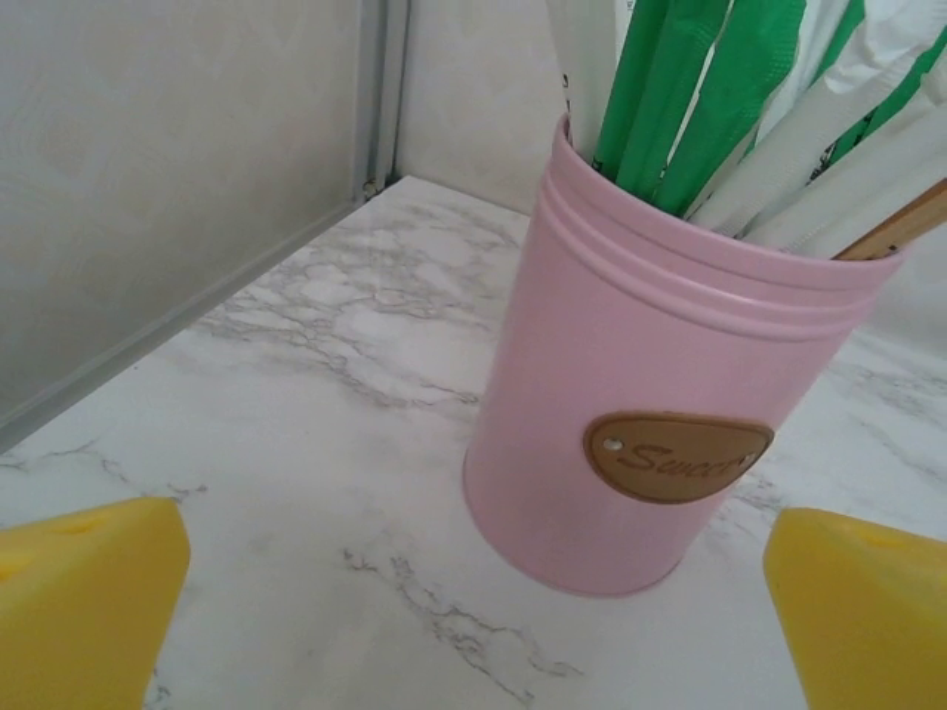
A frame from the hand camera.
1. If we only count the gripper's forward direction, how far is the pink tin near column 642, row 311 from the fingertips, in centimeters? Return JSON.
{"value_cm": 6.6}
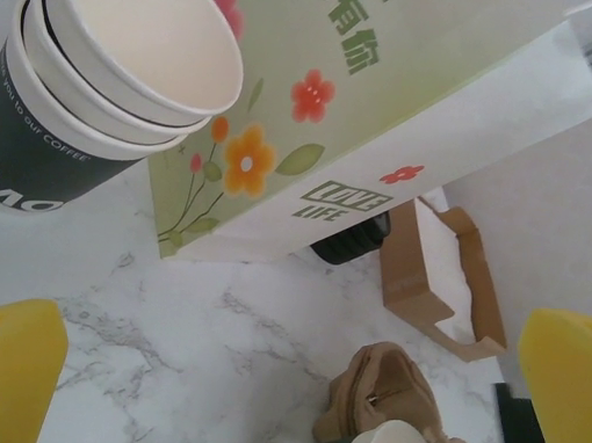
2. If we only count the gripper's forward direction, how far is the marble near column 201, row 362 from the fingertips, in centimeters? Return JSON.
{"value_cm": 13.4}
